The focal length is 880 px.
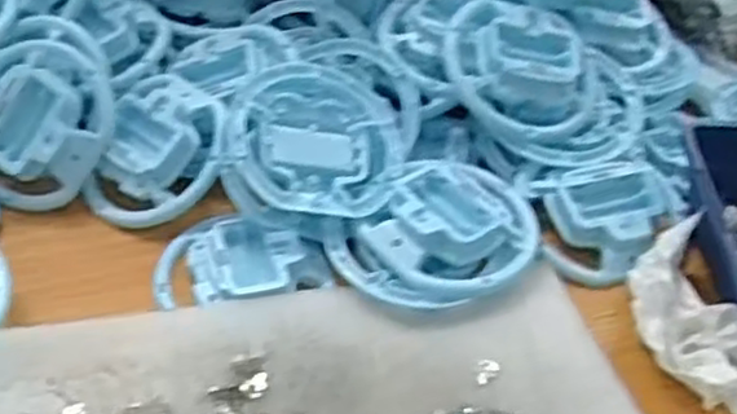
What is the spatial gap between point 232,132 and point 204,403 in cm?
15.5

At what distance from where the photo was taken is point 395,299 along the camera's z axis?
1.572 ft

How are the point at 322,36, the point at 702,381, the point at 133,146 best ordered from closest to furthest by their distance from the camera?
the point at 702,381, the point at 133,146, the point at 322,36

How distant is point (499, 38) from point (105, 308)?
293 mm

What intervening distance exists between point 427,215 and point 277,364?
4.73 inches

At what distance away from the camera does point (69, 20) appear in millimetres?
559

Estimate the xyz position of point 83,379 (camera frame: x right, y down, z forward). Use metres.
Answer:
(-0.145, 0.088, 0.438)

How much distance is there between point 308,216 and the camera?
0.51 metres

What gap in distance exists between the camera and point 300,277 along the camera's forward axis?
1.633 feet

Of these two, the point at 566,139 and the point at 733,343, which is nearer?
the point at 733,343

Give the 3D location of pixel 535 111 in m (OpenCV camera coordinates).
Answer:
(0.105, -0.060, 0.570)

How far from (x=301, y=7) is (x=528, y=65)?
163 mm

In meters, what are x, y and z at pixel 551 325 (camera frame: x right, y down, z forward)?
(0.098, 0.064, 0.486)

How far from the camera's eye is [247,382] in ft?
1.45

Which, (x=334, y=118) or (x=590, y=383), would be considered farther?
(x=334, y=118)

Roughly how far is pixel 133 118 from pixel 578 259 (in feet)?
0.93

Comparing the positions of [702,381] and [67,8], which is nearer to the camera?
[702,381]

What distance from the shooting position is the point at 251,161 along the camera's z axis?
49.5 centimetres

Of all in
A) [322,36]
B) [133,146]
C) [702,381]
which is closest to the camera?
[702,381]

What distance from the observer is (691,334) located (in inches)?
19.26

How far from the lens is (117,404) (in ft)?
1.40

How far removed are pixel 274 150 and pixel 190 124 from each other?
0.06 metres

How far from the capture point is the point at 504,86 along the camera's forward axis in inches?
21.61
